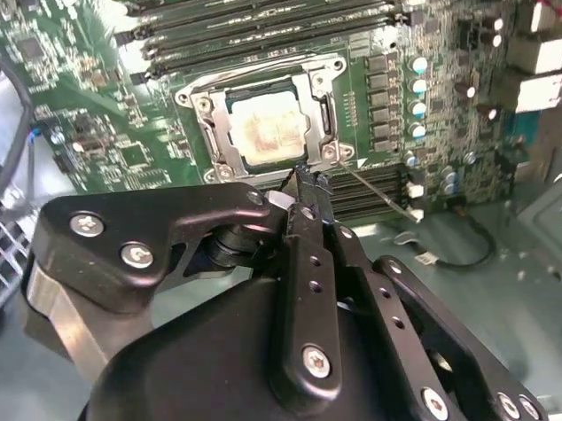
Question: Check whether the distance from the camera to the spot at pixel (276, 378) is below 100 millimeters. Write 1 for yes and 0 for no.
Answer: 1

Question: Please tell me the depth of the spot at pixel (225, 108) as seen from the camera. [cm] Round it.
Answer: About 21 centimeters.

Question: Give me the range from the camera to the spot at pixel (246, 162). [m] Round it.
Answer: About 0.23 meters.

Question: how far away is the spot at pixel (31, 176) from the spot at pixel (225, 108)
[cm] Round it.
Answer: About 16 centimeters.

